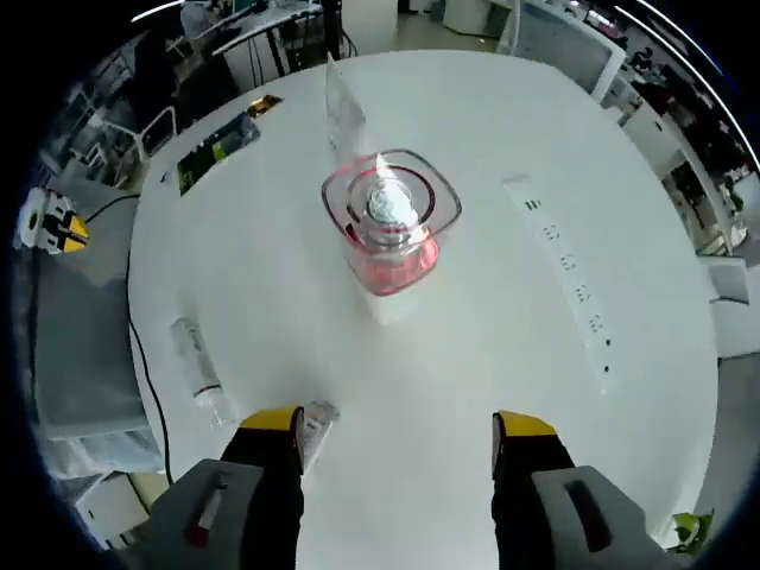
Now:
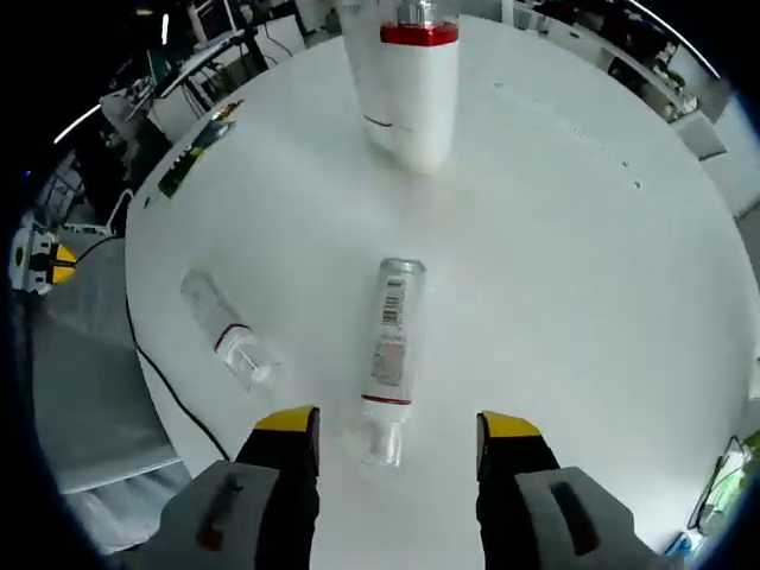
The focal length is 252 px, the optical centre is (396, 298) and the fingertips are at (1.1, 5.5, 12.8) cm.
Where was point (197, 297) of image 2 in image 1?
[182, 349]
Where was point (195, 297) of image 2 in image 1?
[181, 348]
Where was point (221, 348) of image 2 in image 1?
[198, 397]
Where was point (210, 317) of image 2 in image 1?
[191, 371]
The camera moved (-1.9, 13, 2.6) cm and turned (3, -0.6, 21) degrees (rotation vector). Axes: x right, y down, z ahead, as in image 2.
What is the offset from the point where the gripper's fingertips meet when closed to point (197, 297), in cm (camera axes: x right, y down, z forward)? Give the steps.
Same point in image 1: (182, 349)
Lens distortion: too large to triangulate
Estimated depth ≈ 15.1 cm
Right of the camera ≈ -15.4 cm
Down from the camera ≈ -0.1 cm
Offset = (right, down, depth) − fingertips = (-15.4, -0.1, 15.1) − (1.1, 5.5, 12.8) = (-16.5, -5.6, 2.3) cm
Between the fingers? no
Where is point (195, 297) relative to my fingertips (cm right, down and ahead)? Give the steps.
Same point in image 1: (181, 348)
Lens distortion: too large to triangulate
Estimated depth ≈ 15.1 cm
Right of the camera ≈ -15.7 cm
Down from the camera ≈ -0.1 cm
Offset = (right, down, depth) − fingertips = (-15.7, -0.1, 15.1) − (1.1, 5.5, 12.8) = (-16.8, -5.6, 2.3) cm
Between the fingers? no
